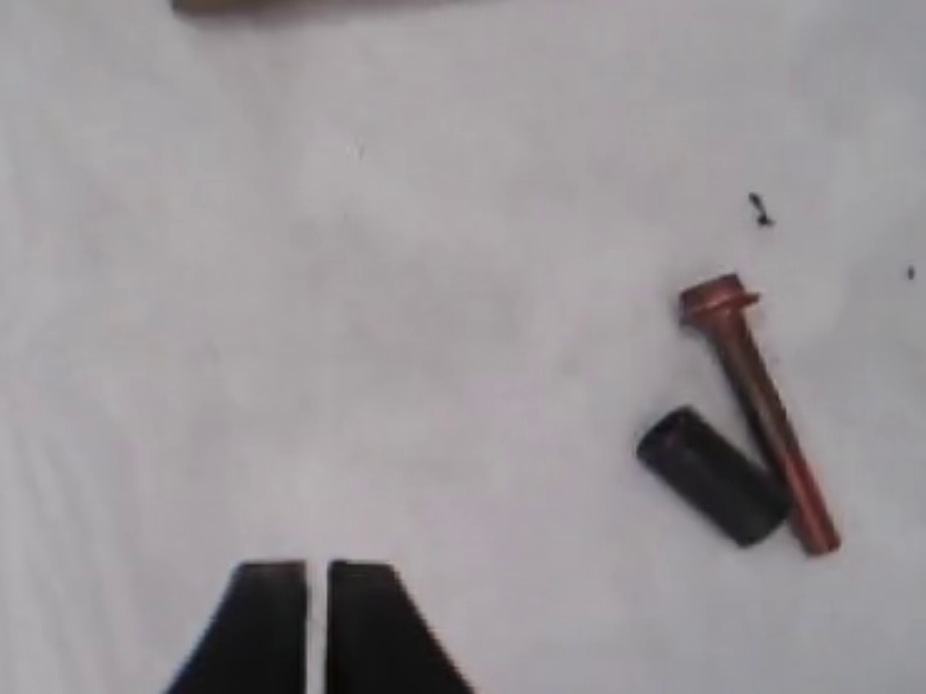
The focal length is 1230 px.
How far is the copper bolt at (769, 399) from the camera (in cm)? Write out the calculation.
True size ≈ 7.1 cm
Edges: (707, 282), (840, 534)
Apparent size = √((840 - 707)² + (534 - 282)²) = 285 px
Depth = focal length · true size / apparent size = 1230 · 7.1 / 285 = 30.6 cm
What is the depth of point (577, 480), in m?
0.303
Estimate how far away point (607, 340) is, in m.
0.314
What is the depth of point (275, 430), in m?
0.290
